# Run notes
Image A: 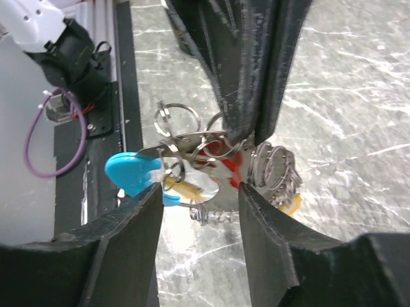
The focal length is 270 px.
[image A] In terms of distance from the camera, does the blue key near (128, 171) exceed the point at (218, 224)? no
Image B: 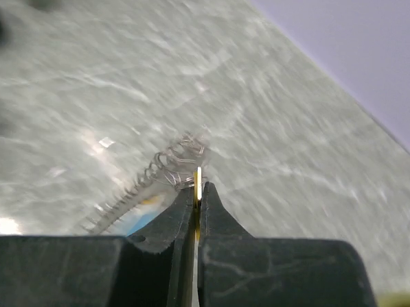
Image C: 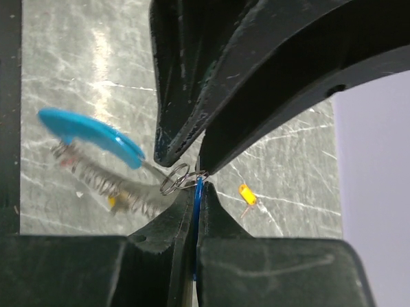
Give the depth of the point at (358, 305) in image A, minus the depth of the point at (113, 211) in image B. -37.8 cm
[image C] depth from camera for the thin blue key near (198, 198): 11.8 cm
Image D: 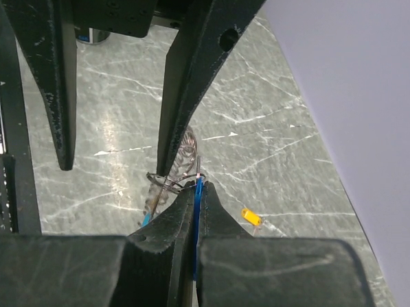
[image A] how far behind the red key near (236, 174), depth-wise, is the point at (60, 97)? 39.4 cm
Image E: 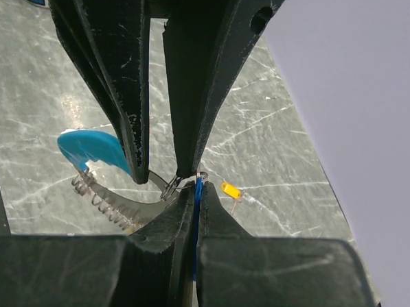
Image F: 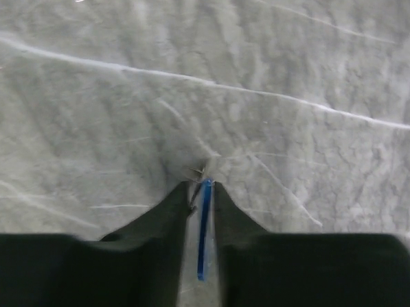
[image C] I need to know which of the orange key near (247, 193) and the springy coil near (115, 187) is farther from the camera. the orange key
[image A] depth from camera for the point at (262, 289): 8.1 cm
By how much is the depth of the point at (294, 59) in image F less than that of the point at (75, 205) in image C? 26.1 cm
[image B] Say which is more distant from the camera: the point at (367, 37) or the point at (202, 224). the point at (367, 37)
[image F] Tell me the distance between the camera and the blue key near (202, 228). 16.1 cm
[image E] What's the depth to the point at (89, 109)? 50.6 cm
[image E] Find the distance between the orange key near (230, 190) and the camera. 58.2 cm
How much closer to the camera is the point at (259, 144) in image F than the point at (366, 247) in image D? 52.8 cm
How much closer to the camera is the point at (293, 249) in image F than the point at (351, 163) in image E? 65.7 cm
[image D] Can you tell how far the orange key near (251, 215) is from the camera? 58.7 cm
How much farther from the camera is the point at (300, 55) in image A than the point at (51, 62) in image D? 37.8 cm
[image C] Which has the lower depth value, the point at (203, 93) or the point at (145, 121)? the point at (203, 93)
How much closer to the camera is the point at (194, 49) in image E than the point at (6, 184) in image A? 36.9 cm
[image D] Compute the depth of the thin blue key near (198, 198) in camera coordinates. 11.8 cm
